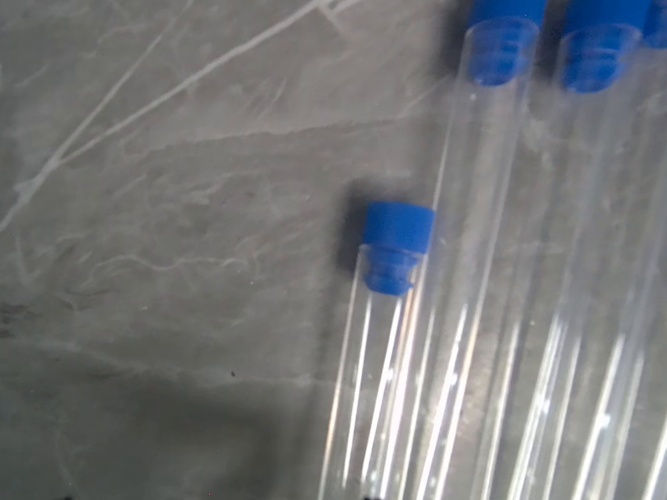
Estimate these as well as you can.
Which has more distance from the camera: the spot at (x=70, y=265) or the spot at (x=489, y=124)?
The spot at (x=489, y=124).
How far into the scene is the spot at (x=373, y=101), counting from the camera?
12.3cm.
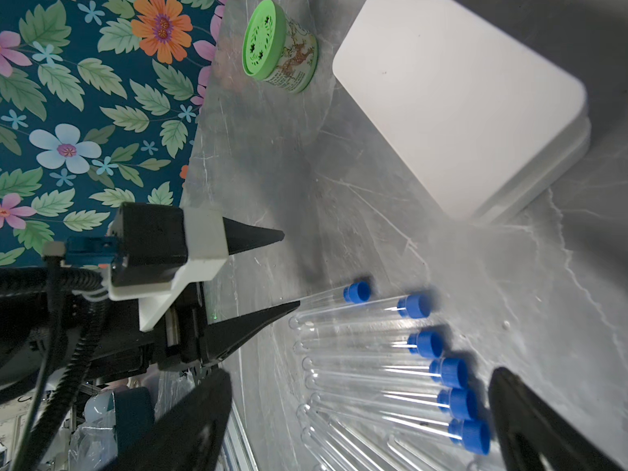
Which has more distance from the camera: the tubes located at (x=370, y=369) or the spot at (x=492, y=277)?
The tubes located at (x=370, y=369).
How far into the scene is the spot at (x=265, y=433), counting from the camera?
32.7cm.
